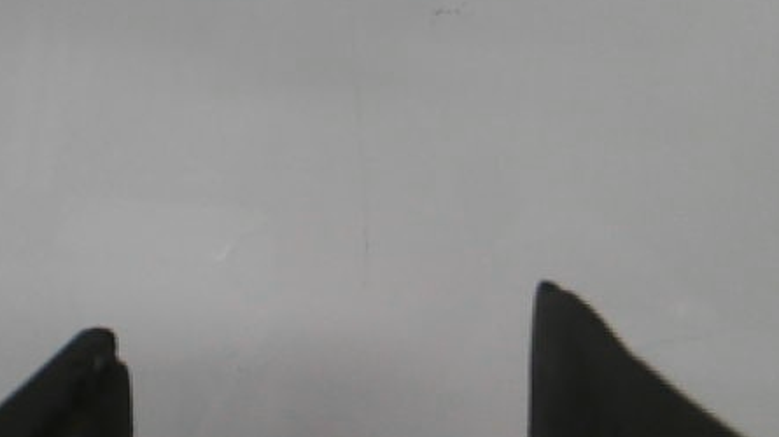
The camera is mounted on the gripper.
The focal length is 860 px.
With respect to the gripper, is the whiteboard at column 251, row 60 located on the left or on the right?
My answer: left.
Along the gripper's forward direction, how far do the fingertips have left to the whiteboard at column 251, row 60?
Roughly 197 mm.
